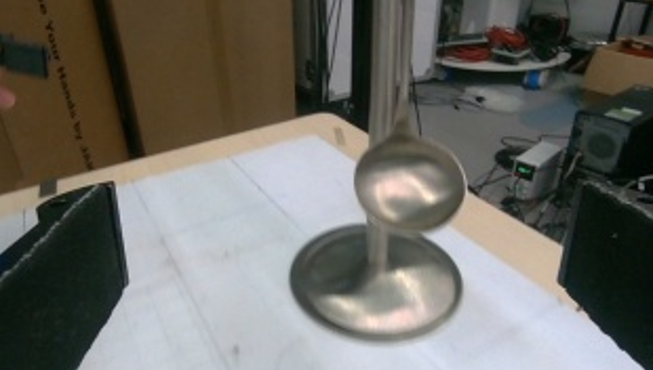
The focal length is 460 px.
(1) Estimate the extra distance from the camera to the surface at 582,89 compared with the surface at 363,236.
Solution: 2.06 meters
(2) Answer this for the image: the surface at 434,9 closer to the camera than the surface at 616,169? Answer yes or no.
Solution: no
(3) Please tell me the depth of the surface at 555,53 as seen from the camera.
Solution: 2.86 meters
(4) Compare the depth of the surface at 458,228 and the surface at 182,347. Which is farther?
Solution: the surface at 458,228
(5) I'm wondering how far the surface at 434,9 is from the surface at 616,169.
Solution: 1.44 meters
